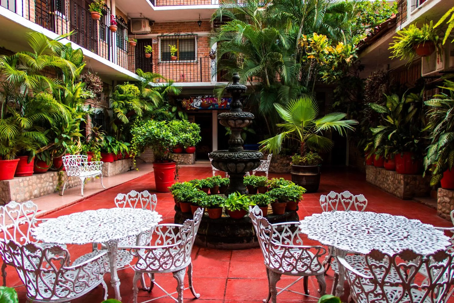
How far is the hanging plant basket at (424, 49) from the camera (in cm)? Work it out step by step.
Edges: (414, 48), (435, 48)
Actual size ≈ 33.0 cm
Size in pixels = 435 − 414 = 21 px
Focal length ≈ 310 px
Distance = focal length × actual size / size in pixels = 310 × 33.0 / 21 = 487.1 cm
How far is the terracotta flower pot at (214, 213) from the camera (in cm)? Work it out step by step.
Edges: (207, 210), (222, 210)
Actual size ≈ 19.0 cm
Size in pixels = 222 − 207 = 15 px
Distance = focal length × actual size / size in pixels = 310 × 19.0 / 15 = 392.7 cm
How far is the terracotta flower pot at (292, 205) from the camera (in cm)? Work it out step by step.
Edges: (285, 206), (297, 206)
Actual size ≈ 16.0 cm
Size in pixels = 297 − 285 = 12 px
Distance = focal length × actual size / size in pixels = 310 × 16.0 / 12 = 413.3 cm
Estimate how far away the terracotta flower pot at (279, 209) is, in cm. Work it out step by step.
Edges: (270, 204), (286, 204)
Actual size ≈ 20.7 cm
Size in pixels = 286 − 270 = 16 px
Distance = focal length × actual size / size in pixels = 310 × 20.7 / 16 = 401.1 cm
